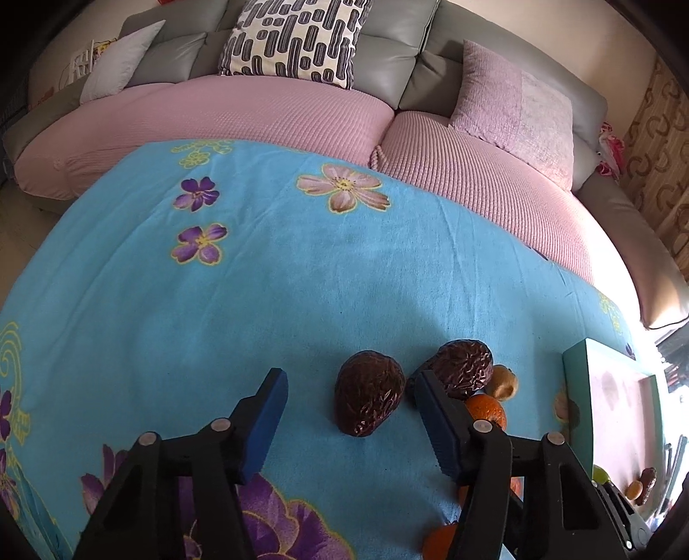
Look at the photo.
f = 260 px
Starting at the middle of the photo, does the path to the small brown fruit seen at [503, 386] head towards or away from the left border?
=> away from
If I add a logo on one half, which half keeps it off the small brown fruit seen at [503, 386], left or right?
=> left
